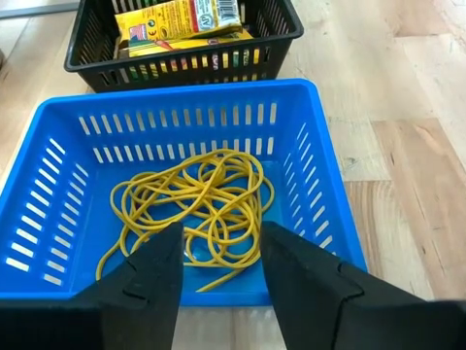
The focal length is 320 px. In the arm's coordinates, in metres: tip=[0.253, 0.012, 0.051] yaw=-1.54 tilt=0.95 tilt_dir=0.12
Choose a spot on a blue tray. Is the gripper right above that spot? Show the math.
Blue tray: pixel (102, 136)
Where the gripper would land: (229, 283)
Gap right in the picture ≈ -0.072 m
Gap up in the picture ≈ 0.085 m
Picture right, in the arm's axes = (cos(yaw), sin(yaw)) = (cos(-1.54), sin(-1.54)) = (0.031, -1.000)
Picture up, in the arm's axes = (-sin(yaw), cos(yaw)) = (1.000, 0.031)
Move = gap right × picture right + gap up × picture up = -0.072 × (0.031, -1.000) + 0.085 × (1.000, 0.031) = (0.083, 0.075) m
Goal = tip + move = (0.253, 0.012) + (0.083, 0.075) = (0.336, 0.087) m
Length of the move = √(0.083² + 0.075²) = 0.112 m
Lined up (within 0.02 m)? 0.112 ≥ 0.02, so no
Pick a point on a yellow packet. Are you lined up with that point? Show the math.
Yellow packet: pixel (180, 18)
Where the gripper would land: (229, 283)
Gap right in the picture ≈ -0.023 m
Gap up in the picture ≈ 0.180 m
Picture right, in the arm's axes = (cos(yaw), sin(yaw)) = (cos(-1.54), sin(-1.54)) = (0.031, -1.000)
Picture up, in the arm's axes = (-sin(yaw), cos(yaw)) = (1.000, 0.031)
Move = gap right × picture right + gap up × picture up = -0.023 × (0.031, -1.000) + 0.180 × (1.000, 0.031) = (0.179, 0.029) m
Goal = tip + move = (0.253, 0.012) + (0.179, 0.029) = (0.432, 0.041) m
Length of the move = √(0.179² + 0.029²) = 0.181 m
Lined up (within 0.02 m)? 0.181 ≥ 0.02, so no
